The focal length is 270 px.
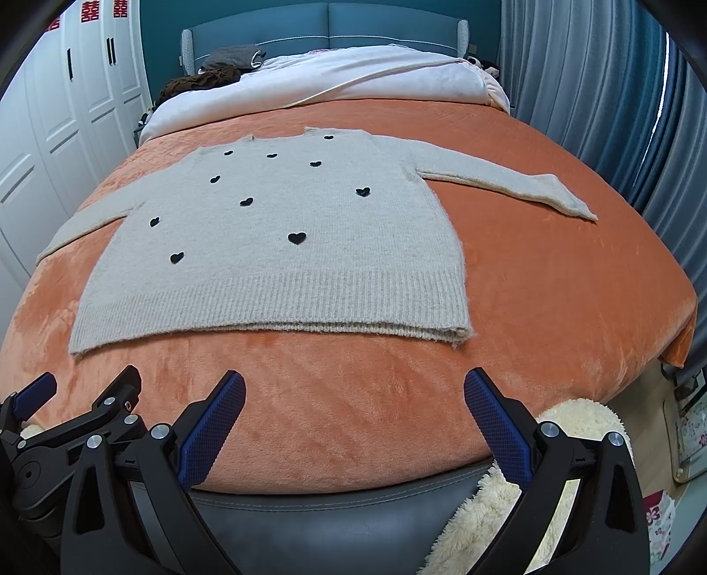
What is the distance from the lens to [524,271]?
0.31 metres

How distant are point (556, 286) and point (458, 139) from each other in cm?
53.6

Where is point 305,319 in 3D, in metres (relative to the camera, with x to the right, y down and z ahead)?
(-0.046, 0.020, 0.248)

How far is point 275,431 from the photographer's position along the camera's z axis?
0.626ft

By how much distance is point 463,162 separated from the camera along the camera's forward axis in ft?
1.61

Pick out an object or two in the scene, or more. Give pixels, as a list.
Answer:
- wardrobe doors [89,52]

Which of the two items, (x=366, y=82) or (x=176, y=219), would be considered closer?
(x=176, y=219)

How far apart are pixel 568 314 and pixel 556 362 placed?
0.264ft

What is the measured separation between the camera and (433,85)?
37.77 inches

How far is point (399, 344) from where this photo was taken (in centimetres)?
24.1

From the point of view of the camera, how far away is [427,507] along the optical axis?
16.4 cm

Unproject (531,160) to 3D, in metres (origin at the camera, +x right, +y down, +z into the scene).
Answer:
(0.516, -0.397, 0.607)

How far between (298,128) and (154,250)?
1.744 ft

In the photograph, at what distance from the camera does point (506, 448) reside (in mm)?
67

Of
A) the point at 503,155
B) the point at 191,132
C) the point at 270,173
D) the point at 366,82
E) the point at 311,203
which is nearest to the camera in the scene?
the point at 311,203

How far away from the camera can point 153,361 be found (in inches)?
8.57

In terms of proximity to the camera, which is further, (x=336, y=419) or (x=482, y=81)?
(x=482, y=81)

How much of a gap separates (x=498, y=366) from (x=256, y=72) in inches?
59.84
